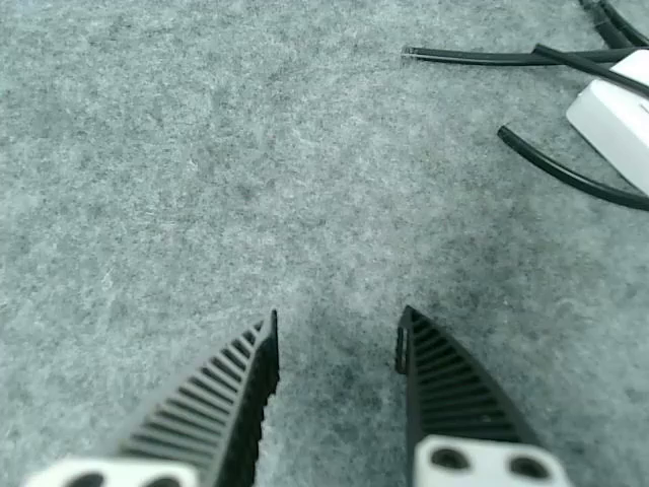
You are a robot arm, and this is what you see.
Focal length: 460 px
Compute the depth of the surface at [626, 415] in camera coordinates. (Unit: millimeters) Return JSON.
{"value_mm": 135}
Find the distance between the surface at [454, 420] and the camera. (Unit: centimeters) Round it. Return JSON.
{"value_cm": 8}
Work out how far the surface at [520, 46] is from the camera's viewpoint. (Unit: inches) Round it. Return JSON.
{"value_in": 7}
